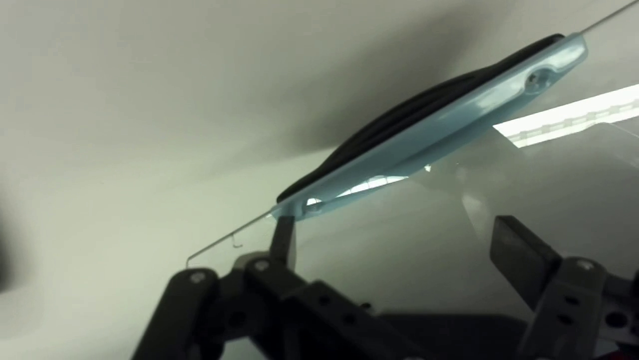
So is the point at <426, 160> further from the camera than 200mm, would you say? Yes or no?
no
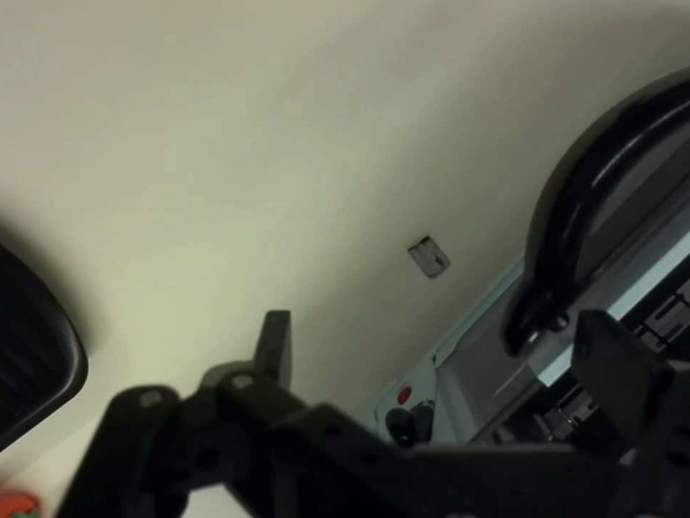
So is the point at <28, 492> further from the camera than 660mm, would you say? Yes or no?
no
